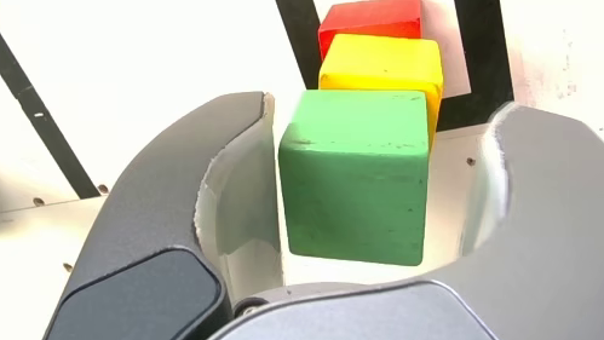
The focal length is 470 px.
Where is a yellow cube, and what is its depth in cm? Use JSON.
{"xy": [362, 62], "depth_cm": 16.2}
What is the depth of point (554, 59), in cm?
21.3
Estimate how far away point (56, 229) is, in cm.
36.7
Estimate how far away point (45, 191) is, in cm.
34.8
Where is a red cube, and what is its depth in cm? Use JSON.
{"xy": [395, 18], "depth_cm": 18.6}
